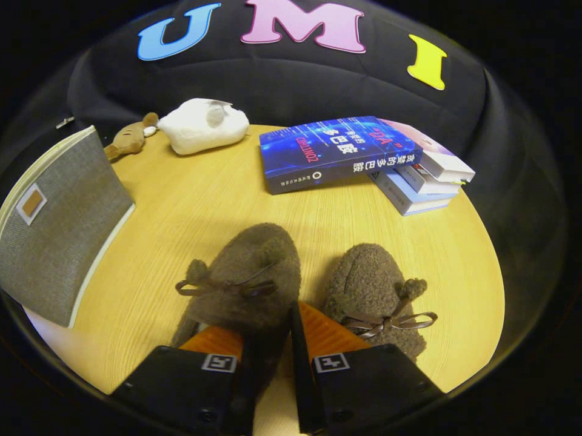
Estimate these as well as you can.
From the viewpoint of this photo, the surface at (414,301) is 18.3cm away.
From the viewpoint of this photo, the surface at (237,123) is 35.7cm away.
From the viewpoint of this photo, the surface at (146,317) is 14.7cm away.
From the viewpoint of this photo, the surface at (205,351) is 6.9cm away.
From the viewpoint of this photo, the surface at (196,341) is 7.7cm away.
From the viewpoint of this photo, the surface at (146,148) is 41.0cm away.
